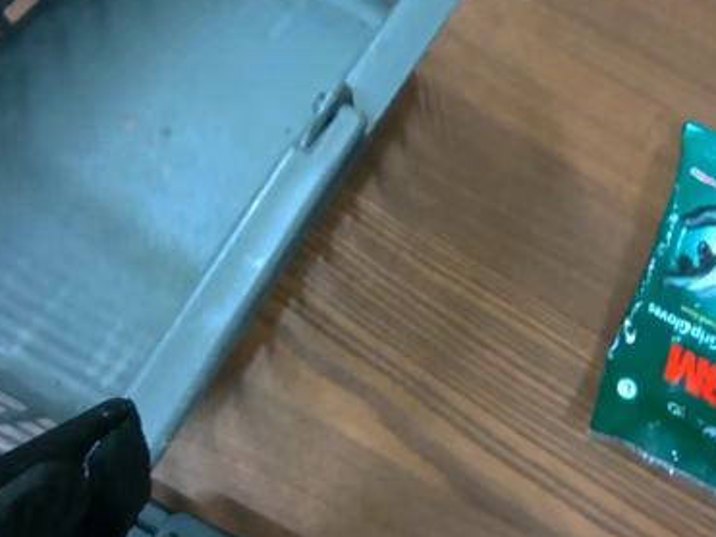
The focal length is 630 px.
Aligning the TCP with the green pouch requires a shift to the right.
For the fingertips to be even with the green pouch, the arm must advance 30.7 centimetres.
